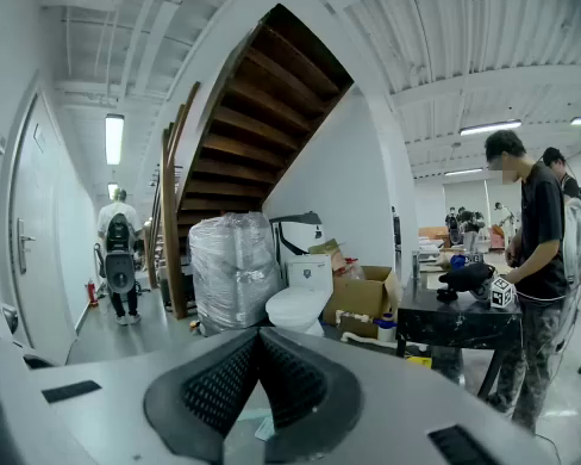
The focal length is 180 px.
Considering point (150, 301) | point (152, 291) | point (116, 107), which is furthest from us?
point (152, 291)

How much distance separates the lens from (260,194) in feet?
8.862

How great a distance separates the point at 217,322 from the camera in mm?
1300

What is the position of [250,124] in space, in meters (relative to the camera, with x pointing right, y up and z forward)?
(-0.386, 1.145, 1.710)

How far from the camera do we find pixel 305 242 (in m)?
1.881

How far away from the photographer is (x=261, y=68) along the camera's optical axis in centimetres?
128.6

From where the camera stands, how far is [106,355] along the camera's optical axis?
908 mm

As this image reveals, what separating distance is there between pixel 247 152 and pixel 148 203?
4609 millimetres

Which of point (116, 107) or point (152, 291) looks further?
point (152, 291)

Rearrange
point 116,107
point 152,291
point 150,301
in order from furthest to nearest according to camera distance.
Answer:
1. point 152,291
2. point 150,301
3. point 116,107

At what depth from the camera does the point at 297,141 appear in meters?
2.359

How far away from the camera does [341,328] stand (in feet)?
5.159

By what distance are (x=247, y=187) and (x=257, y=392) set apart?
2348 millimetres

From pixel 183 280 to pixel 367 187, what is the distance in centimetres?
246.4

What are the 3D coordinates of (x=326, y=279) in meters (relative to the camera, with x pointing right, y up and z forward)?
(0.312, -0.393, 1.508)

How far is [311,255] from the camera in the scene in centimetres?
162.0

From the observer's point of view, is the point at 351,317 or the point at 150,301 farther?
the point at 150,301

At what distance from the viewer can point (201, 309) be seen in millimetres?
1463

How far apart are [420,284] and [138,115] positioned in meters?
3.540

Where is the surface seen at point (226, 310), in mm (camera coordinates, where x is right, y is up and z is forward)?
(-476, -607, 1259)

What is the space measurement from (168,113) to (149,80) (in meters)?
0.503

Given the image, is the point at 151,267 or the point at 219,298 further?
the point at 151,267

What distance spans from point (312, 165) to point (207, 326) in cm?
224.1
